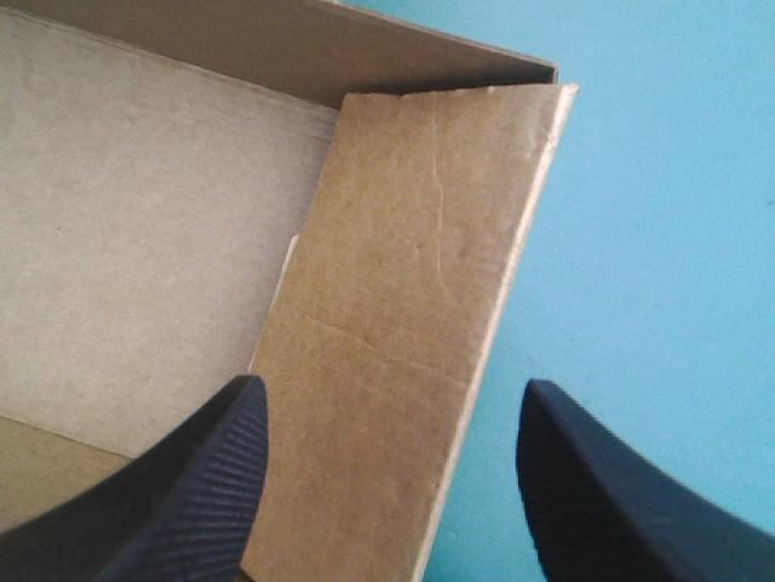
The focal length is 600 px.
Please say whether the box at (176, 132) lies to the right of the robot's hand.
no
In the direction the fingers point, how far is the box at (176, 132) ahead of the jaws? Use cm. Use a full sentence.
The along-axis distance from the fingertips to the box at (176, 132) works out to 18cm.
